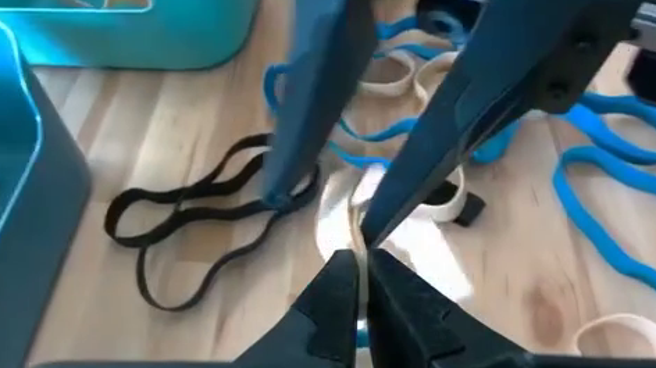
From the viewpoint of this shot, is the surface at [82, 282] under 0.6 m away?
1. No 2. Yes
2.
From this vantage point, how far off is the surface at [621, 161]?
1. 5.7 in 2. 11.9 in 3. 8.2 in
2.
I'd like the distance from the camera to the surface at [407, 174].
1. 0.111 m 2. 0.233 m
1.
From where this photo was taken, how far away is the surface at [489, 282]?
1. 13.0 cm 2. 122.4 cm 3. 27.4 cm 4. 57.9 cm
3.
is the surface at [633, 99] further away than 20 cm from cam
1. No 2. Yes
2.
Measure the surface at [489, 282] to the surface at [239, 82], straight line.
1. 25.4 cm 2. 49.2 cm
1.
